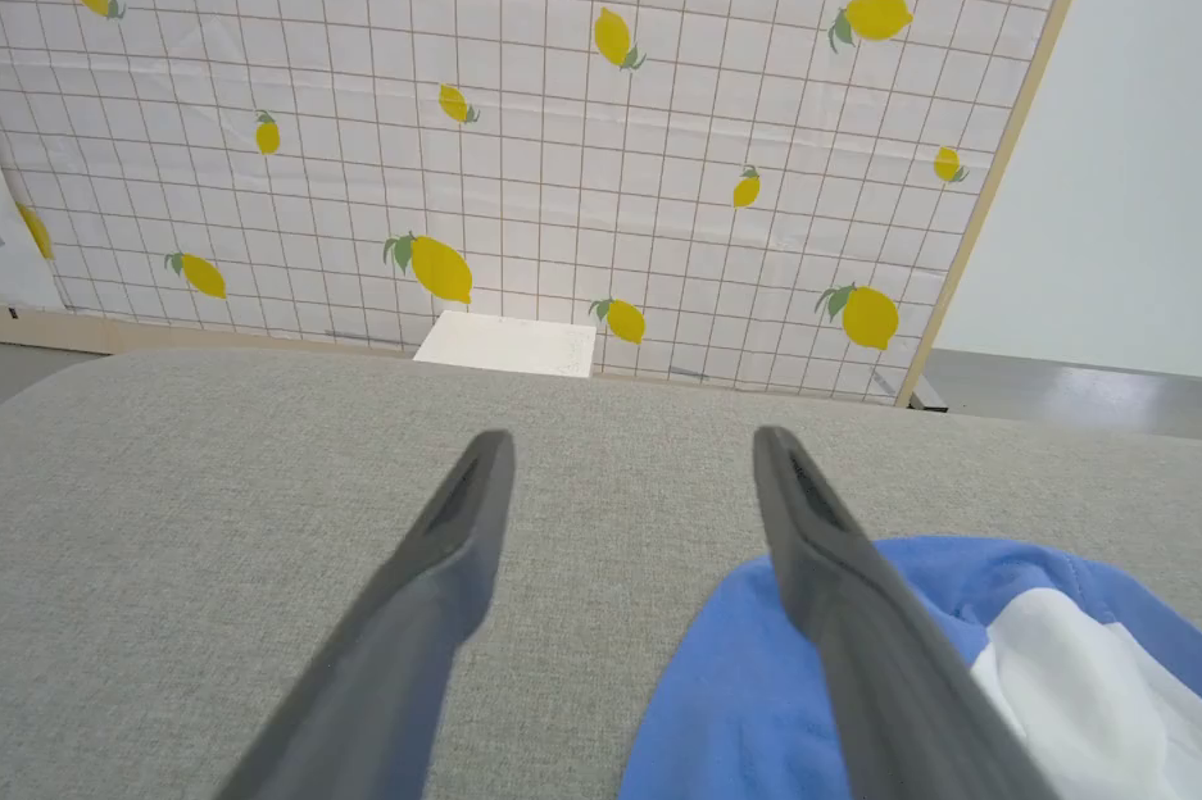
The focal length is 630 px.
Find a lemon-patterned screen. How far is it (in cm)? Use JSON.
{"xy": [509, 159], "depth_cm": 76.9}
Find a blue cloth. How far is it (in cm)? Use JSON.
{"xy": [726, 749], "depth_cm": 18.3}
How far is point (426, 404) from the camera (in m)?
0.342
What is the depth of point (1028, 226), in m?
0.975
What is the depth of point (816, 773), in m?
0.178
